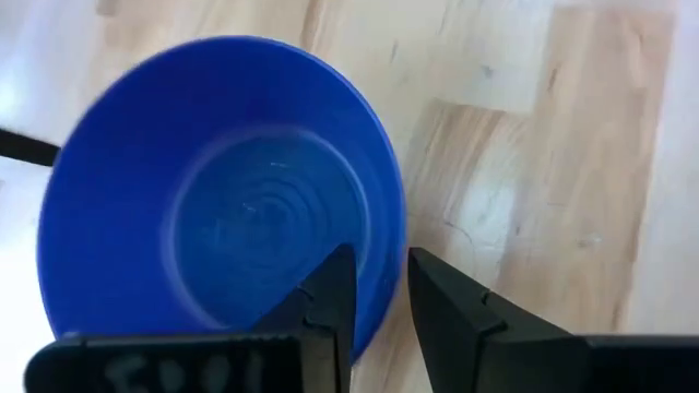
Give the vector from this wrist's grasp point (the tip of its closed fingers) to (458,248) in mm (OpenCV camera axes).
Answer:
(32, 0, 31)

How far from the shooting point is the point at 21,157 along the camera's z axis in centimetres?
17.9

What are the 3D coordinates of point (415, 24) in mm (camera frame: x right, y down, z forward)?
(28, -80, 159)

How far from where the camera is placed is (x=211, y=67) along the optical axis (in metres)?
0.127

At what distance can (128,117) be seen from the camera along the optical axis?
126 mm

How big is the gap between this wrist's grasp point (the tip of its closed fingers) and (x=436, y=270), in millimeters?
25

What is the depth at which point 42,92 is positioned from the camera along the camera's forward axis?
0.186m

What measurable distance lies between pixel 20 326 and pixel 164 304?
89mm

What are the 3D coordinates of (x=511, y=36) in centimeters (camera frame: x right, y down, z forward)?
(6.9, -7.1, 15.2)

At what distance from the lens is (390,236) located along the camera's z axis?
0.418 feet

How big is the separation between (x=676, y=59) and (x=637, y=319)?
10.3 cm

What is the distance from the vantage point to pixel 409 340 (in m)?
0.139

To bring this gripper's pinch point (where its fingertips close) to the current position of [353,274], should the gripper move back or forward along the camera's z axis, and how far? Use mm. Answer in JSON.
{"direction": "back", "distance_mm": 22}

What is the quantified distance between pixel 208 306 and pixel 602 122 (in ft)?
0.580

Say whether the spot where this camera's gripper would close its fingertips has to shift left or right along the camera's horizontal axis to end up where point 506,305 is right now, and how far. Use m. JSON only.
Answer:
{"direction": "right", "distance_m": 0.020}

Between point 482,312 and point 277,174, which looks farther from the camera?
point 277,174

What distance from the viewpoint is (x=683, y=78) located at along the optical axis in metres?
0.138

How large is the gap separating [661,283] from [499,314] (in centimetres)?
10.6

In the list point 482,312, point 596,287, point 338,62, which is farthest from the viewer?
point 338,62

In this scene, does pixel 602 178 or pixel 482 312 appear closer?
pixel 482 312

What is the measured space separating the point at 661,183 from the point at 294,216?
0.143 metres

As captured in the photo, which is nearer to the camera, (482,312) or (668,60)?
(482,312)

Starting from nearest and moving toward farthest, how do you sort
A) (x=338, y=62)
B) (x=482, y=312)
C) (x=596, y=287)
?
(x=482, y=312)
(x=596, y=287)
(x=338, y=62)

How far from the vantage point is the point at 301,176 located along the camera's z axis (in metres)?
0.150

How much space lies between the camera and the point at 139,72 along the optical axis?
12.0cm

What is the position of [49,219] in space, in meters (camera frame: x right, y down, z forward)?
(-0.098, 0.006, 0.114)

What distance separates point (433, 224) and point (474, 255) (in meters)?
0.020
